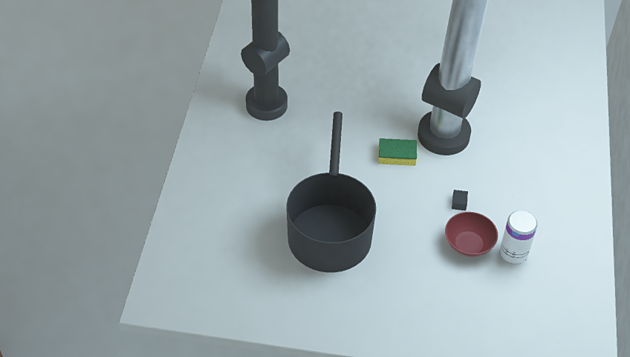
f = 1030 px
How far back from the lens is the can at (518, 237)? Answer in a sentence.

That's 2.26 meters.

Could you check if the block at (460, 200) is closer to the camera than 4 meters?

yes

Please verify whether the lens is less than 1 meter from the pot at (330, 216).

no

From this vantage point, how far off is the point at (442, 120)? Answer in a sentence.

Its depth is about 2.49 meters.

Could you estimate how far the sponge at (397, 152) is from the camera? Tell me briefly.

Roughly 2.51 meters.

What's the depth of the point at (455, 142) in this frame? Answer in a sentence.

I'd say 2.53 meters.

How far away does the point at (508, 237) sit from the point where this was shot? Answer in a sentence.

That's 2.28 meters.

